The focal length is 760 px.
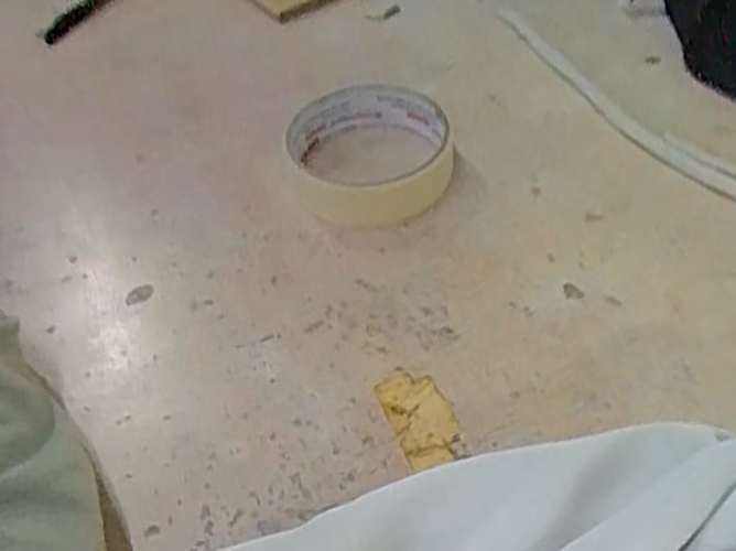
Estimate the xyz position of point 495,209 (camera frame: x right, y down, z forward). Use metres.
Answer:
(0.059, -0.030, 0.354)

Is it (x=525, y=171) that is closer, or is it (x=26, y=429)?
(x=26, y=429)

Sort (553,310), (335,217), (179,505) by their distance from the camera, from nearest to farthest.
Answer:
(179,505), (553,310), (335,217)

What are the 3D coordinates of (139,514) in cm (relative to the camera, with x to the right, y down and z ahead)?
(-8.2, 8.6, 27.4)

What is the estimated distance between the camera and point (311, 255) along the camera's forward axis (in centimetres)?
34.1

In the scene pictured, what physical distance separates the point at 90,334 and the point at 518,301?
0.185 meters

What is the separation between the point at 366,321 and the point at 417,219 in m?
0.060

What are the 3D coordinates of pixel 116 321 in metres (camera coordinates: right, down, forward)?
(-0.111, 0.020, 0.335)

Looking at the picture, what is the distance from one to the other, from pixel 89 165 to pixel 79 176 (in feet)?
0.097

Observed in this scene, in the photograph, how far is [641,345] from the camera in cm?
30.3

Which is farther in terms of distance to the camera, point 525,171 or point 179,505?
point 525,171

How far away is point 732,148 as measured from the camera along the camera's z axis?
0.372 m

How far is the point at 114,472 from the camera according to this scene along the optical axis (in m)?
0.287

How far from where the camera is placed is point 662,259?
0.330 m

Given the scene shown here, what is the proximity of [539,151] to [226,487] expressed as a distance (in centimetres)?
21.9

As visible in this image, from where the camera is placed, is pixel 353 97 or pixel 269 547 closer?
pixel 269 547

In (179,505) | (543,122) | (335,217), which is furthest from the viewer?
(543,122)

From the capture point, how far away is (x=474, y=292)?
32.7cm

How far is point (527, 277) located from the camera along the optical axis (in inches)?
12.94

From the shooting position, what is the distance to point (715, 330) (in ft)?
1.003

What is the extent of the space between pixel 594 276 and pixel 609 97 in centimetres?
12.3

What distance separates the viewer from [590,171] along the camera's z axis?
1.202ft

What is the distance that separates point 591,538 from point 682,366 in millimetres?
106
